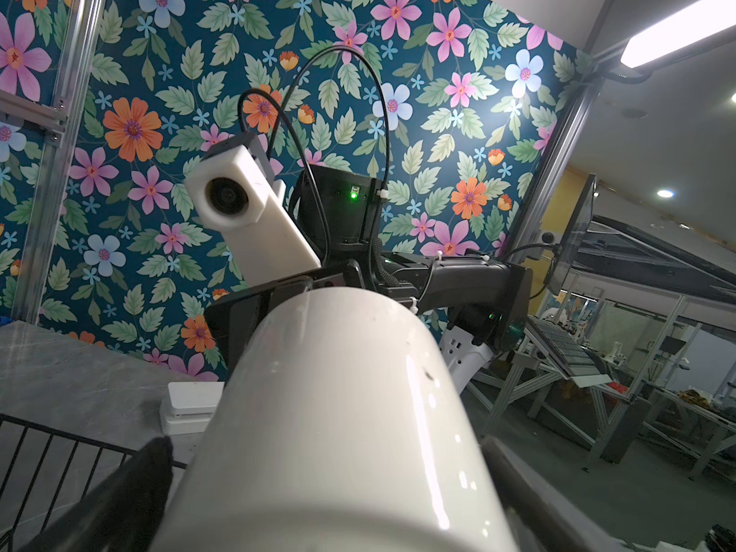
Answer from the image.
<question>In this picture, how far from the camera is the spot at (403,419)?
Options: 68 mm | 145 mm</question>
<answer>68 mm</answer>
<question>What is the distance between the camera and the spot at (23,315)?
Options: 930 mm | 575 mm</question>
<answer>575 mm</answer>
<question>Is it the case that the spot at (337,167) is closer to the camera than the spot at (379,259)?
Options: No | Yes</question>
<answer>No</answer>
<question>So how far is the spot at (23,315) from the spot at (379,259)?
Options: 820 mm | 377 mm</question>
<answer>820 mm</answer>
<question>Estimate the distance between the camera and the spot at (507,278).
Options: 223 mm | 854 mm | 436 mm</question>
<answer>436 mm</answer>
